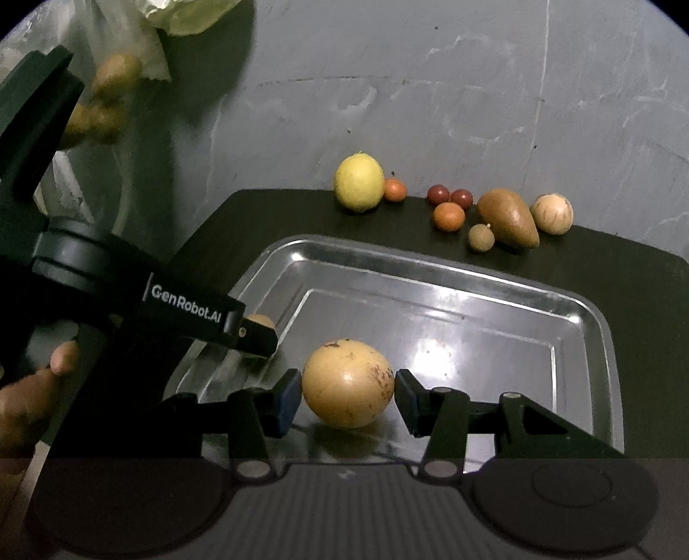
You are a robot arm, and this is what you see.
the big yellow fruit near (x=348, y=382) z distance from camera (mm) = 132
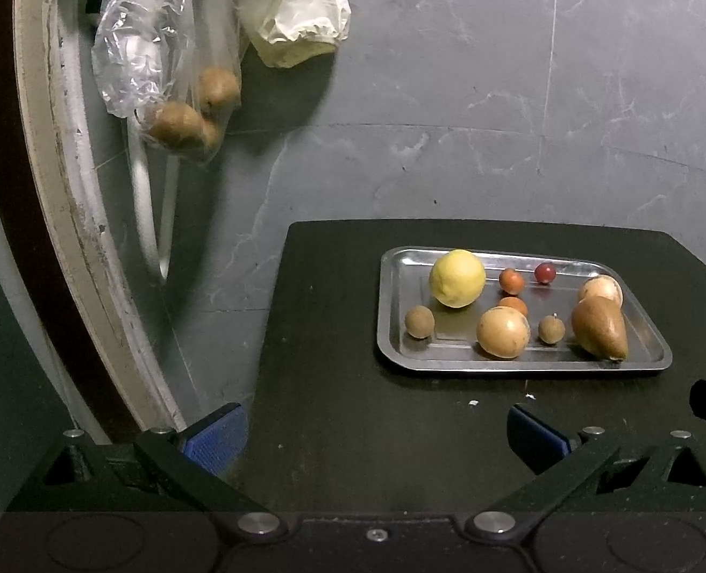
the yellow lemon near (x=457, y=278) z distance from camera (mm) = 362
